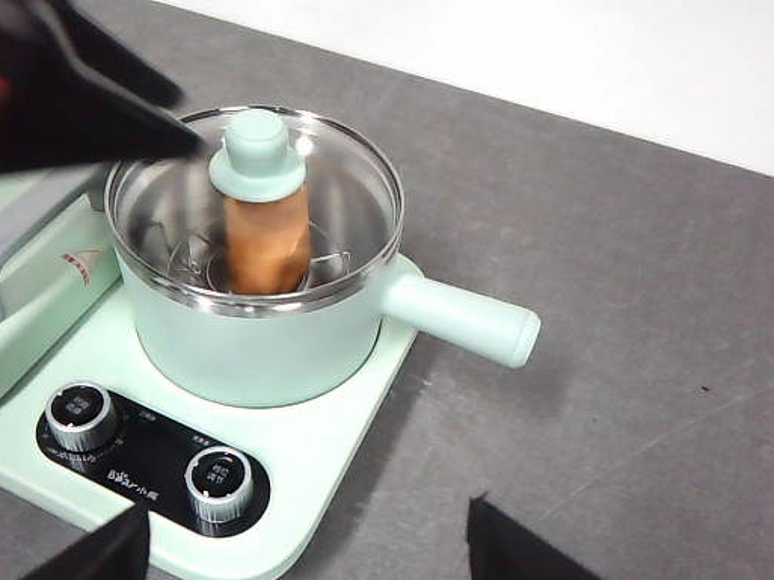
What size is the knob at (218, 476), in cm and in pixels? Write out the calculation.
Physical size ≈ 3.8 cm
Edge pixels: (211, 447), (229, 520)
Size in the image = √((229 - 211)² + (520 - 447)²) = 75 px
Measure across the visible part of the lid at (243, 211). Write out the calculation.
Physical size ≈ 15.3 cm
Edge pixels: (107, 211), (402, 211)
Size in the image = 402 - 107 = 295 px
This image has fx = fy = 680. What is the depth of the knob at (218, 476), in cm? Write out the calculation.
Distance from the camera = focal length × physical size / size in the image = 680 × 3.8 / 75 = 34.5 cm
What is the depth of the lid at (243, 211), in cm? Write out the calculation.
Distance from the camera = focal length × physical size / size in the image = 680 × 15.3 / 295 = 35.3 cm
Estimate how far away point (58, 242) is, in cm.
40.1
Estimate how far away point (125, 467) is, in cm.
35.7
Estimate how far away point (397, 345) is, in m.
0.420
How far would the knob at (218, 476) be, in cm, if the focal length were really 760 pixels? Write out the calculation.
Distance from the camera = focal length × physical size / size in the image = 760 × 3.8 / 75 = 38.5 cm
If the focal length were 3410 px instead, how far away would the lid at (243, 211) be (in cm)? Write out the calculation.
Distance from the camera = focal length × physical size / size in the image = 3410 × 15.3 / 295 = 176.9 cm
